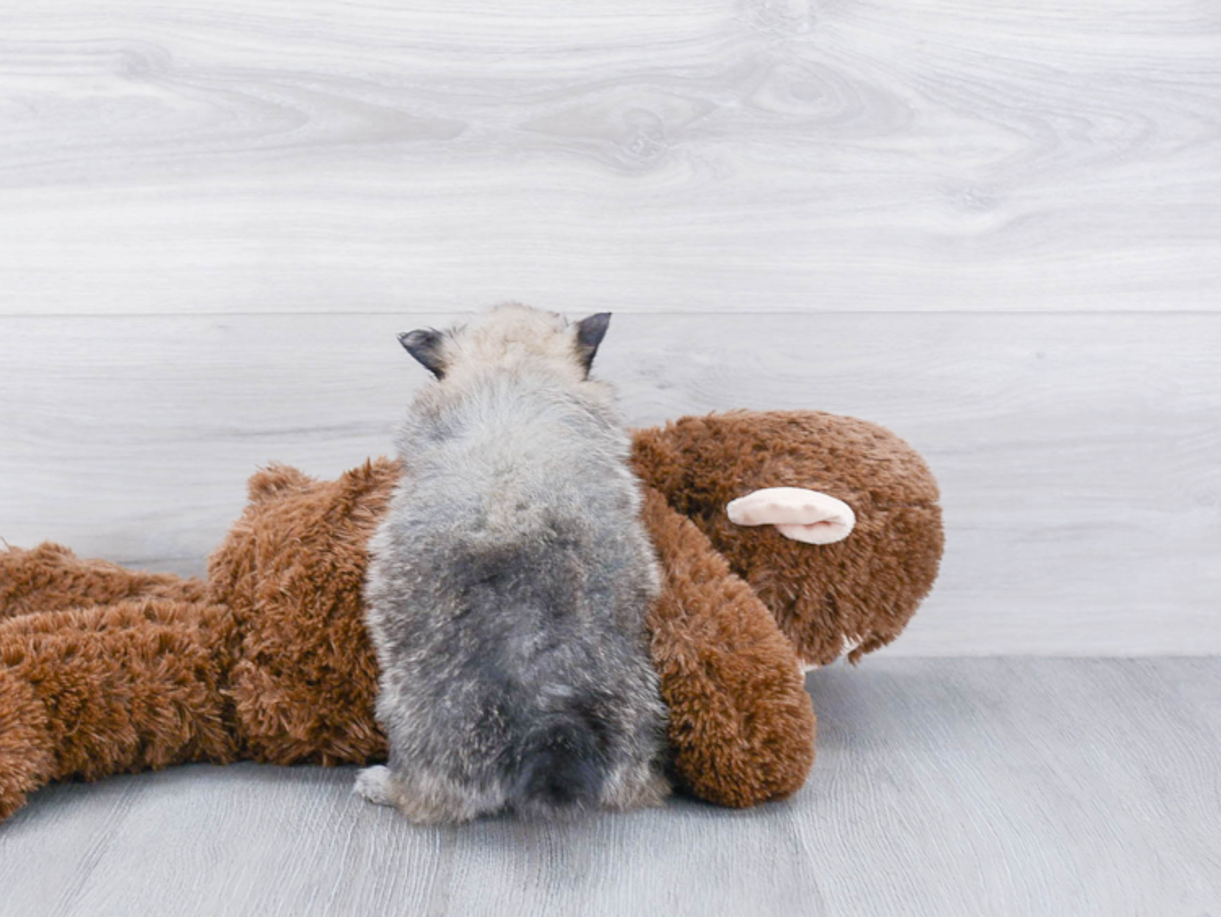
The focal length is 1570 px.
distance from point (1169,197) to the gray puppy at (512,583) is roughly 44.1 cm
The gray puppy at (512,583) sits 66.7 cm from the camera.
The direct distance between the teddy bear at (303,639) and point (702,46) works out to 37.3 cm.
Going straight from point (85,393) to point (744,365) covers 36.1 cm.
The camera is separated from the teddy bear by 72.1 cm.
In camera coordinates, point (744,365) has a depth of 85.5 cm.
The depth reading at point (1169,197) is 84.3 cm.
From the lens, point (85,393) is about 86.3 cm away.
